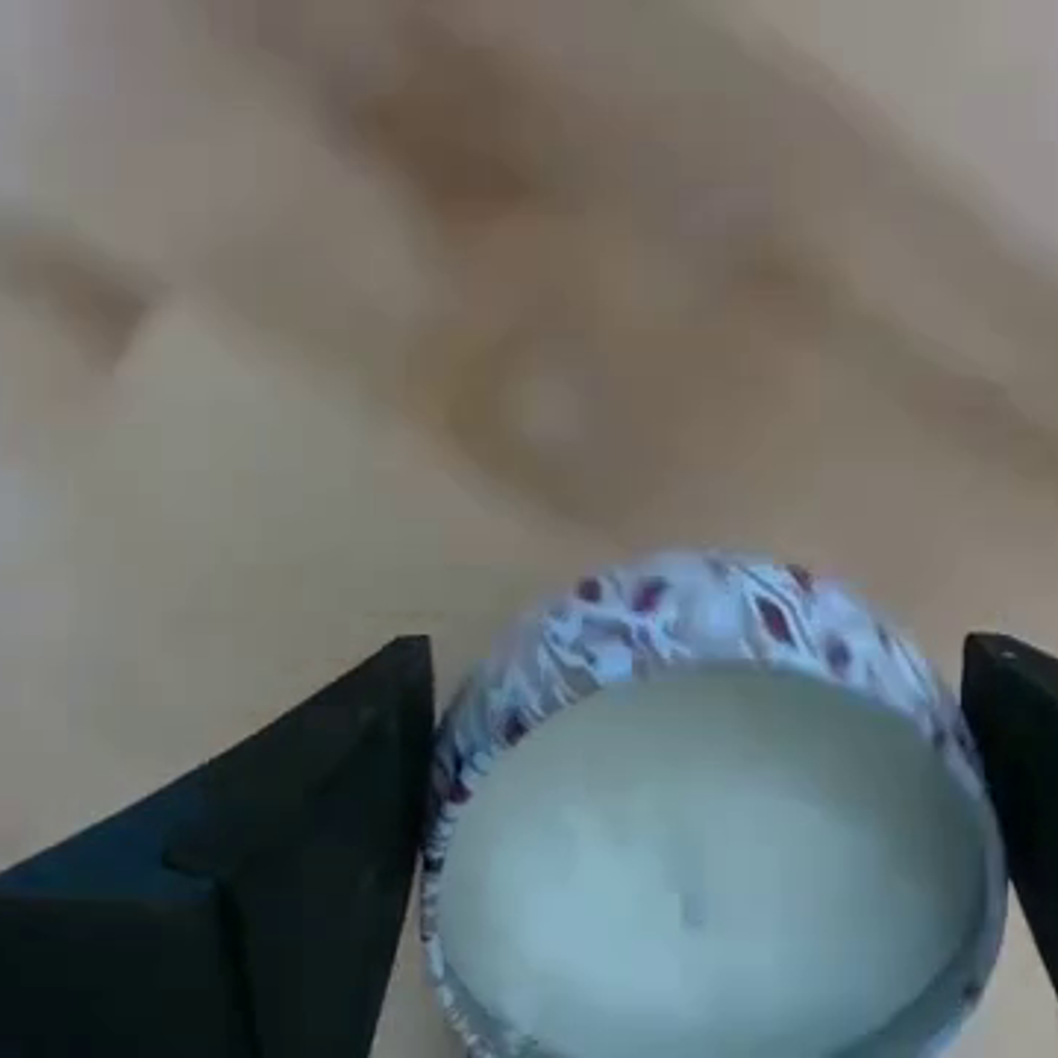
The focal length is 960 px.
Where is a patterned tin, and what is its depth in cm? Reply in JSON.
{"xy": [703, 809], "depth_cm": 9.8}
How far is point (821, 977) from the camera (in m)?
0.10
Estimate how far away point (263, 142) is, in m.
0.11
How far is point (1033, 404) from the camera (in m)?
0.11
